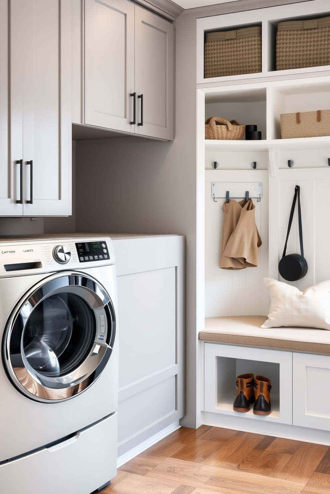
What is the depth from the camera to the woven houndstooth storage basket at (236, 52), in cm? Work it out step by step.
Edges: (204, 52), (261, 52)
Real size across the view ~ 31.9 cm
Size in pixels = 261 - 204 = 57 px
Focal length ~ 500 px
Depth = focal length * real size / size in pixels = 500 * 31.9 / 57 = 279.8 cm
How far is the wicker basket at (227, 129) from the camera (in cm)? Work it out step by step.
Edges: (204, 127), (244, 128)
Real size across the view ~ 23.5 cm
Size in pixels = sqrt((244 - 204)**2 + (128 - 127)**2) = 40 px
Depth = focal length * real size / size in pixels = 500 * 23.5 / 40 = 293.8 cm
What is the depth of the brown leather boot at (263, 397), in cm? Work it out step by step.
Edges: (263, 376), (261, 414)
Real size across the view ~ 21.6 cm
Size in pixels = sqrt((263 - 261)**2 + (414 - 376)**2) = 38 px
Depth = focal length * real size / size in pixels = 500 * 21.6 / 38 = 284.2 cm
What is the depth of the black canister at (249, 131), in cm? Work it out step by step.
Edges: (249, 124), (249, 139)
Real size across the view ~ 9.3 cm
Size in pixels = 139 - 124 = 15 px
Depth = focal length * real size / size in pixels = 500 * 9.3 / 15 = 310.0 cm
